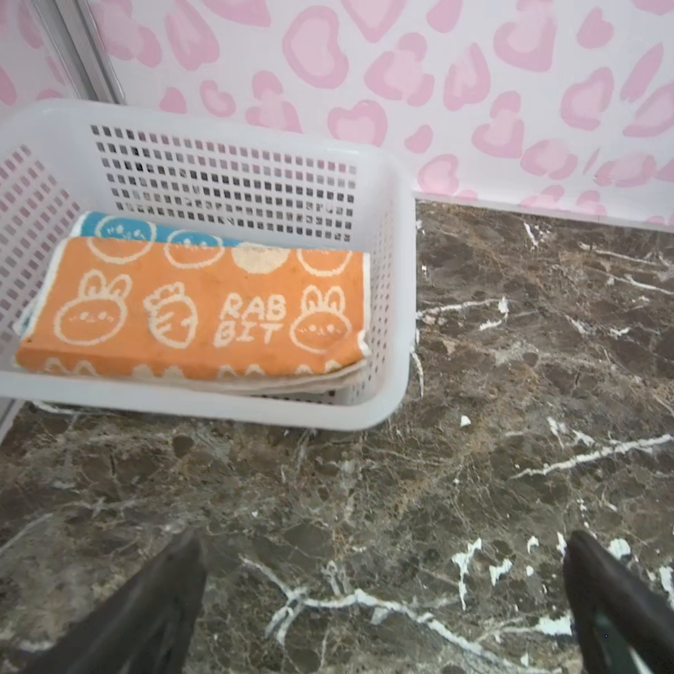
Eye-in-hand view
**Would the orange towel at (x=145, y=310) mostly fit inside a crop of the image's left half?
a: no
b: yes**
b

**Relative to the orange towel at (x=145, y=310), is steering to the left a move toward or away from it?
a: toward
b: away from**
a

